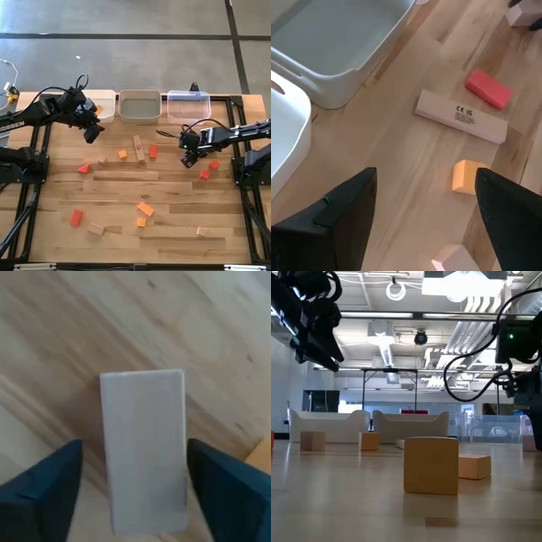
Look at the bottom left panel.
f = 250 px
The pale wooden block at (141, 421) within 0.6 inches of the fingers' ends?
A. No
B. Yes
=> A. No
